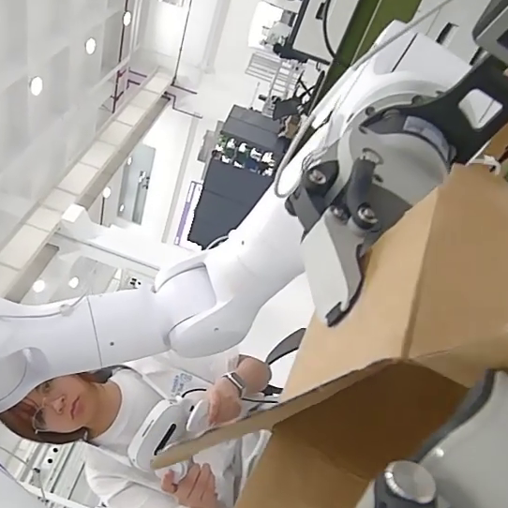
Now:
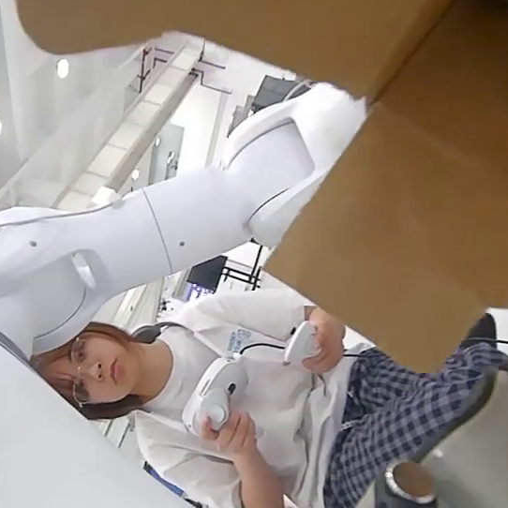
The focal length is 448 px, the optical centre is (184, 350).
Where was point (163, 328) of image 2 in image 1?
[115, 370]
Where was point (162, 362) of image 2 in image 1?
[113, 400]
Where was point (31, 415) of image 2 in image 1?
out of view
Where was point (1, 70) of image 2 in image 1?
out of view
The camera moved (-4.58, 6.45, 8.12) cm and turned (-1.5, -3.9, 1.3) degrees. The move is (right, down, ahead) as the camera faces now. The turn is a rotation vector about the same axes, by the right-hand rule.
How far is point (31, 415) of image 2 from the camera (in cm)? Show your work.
In image 1: out of view, so can't triangulate
Depth by eye ≈ 30.4 cm
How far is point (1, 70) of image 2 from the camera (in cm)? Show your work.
In image 1: out of view, so can't triangulate
Depth by eye ≈ 431.7 cm
